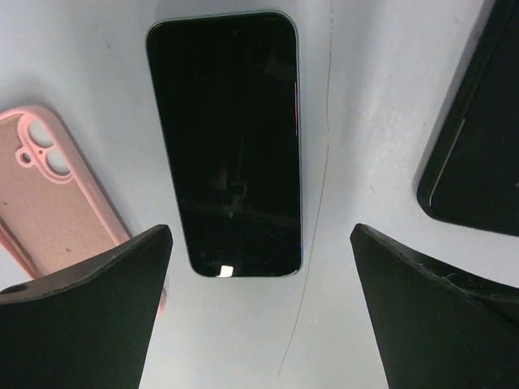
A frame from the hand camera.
Q1. How wide must the gripper open to fit around the phone in inches? A rough figure will do. Leave out the unit.
A1. 3

Q2. What depth does the camera see the phone at in inches? A rough figure will do. Leave out the unit.
A2. 7

Q3. Roughly how long would you say the phone is in inches? A rough figure will do. Leave out the unit.
A3. 6

